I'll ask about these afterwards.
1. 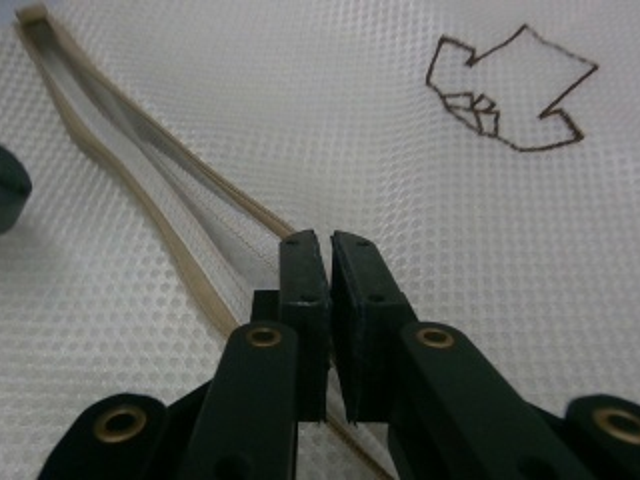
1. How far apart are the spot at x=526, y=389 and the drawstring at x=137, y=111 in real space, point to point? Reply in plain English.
The drawstring at x=137, y=111 lies at a distance from the spot at x=526, y=389 of about 14 cm.
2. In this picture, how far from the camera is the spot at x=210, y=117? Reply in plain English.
The distance between the lens and the spot at x=210, y=117 is 15 cm.
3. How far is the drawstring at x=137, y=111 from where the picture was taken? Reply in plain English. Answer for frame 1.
Looking through the camera, the drawstring at x=137, y=111 is about 15 cm away.
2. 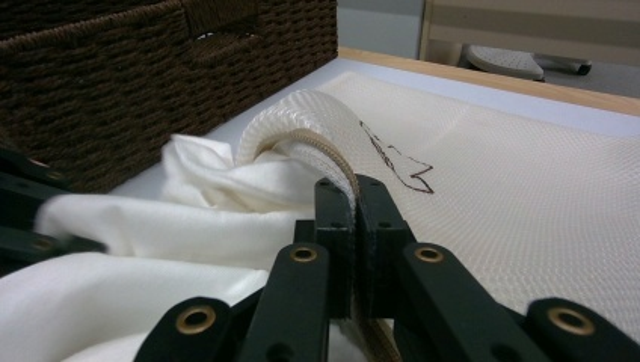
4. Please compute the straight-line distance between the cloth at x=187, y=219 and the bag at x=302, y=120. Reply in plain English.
Going straight from the cloth at x=187, y=219 to the bag at x=302, y=120 covers 7 cm.
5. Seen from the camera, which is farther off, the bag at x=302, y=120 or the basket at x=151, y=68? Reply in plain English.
Of the bag at x=302, y=120 and the basket at x=151, y=68, the one sitting further away is the basket.
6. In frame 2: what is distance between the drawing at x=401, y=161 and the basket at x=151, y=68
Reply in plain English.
The Euclidean distance from the drawing at x=401, y=161 to the basket at x=151, y=68 measures 21 cm.
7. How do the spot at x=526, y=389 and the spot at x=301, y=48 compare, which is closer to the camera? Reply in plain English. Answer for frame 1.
The spot at x=526, y=389 and the spot at x=301, y=48 differ in depth, and the closer of them is the spot at x=526, y=389.
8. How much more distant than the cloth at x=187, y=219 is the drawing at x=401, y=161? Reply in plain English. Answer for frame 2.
Relative to the cloth at x=187, y=219, the drawing at x=401, y=161 is further back by 12 cm.
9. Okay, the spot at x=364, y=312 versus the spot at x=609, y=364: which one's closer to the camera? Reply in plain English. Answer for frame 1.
Comparing how far the spot at x=364, y=312 and the spot at x=609, y=364 are from the camera, the nearer is the spot at x=364, y=312.
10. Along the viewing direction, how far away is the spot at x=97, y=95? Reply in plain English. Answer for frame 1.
The z-distance from the camera to the spot at x=97, y=95 is 15 cm.
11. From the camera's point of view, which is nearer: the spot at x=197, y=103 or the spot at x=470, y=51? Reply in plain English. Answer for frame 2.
Comparing the spot at x=197, y=103 with the spot at x=470, y=51, the nearer to the camera is the spot at x=197, y=103.
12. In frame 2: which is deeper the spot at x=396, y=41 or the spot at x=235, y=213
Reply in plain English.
Seen from the camera, of the spot at x=396, y=41 and the spot at x=235, y=213 the further one is the spot at x=396, y=41.
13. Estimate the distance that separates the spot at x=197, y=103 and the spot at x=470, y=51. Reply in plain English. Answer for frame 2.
The distance separating the spot at x=197, y=103 and the spot at x=470, y=51 is roughly 170 cm.
